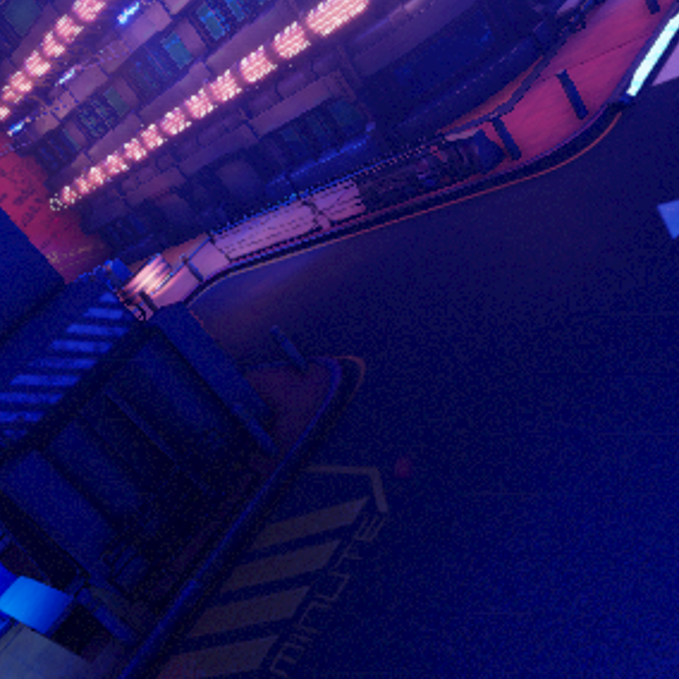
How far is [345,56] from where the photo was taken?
22067mm

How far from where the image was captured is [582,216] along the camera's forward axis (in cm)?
1324

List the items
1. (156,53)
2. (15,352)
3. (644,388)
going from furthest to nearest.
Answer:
(156,53)
(15,352)
(644,388)

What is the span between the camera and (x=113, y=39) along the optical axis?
27.1 m

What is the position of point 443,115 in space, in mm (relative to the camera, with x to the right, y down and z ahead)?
(2909, -6389, 22171)

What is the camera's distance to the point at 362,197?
20220mm

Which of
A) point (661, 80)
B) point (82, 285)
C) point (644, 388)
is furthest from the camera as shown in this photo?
point (661, 80)

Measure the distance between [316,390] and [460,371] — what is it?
2.96 m

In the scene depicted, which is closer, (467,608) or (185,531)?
(467,608)

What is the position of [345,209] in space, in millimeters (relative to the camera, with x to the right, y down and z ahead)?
(102, -3462, 20443)

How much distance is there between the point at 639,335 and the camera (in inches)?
383

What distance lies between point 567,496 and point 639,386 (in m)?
1.69

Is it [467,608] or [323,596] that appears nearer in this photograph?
[467,608]

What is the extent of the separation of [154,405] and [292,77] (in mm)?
15136

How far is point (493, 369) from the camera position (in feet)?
36.3

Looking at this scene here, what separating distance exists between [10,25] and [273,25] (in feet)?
46.8

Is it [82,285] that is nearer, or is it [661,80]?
[82,285]

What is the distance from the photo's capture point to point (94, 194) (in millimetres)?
35620

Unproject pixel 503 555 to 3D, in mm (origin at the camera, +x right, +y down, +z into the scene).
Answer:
(1699, 2278, 8126)

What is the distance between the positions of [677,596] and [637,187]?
806 centimetres

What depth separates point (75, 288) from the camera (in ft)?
40.6

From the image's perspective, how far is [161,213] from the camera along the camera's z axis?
3371cm

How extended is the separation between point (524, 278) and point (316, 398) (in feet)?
13.1
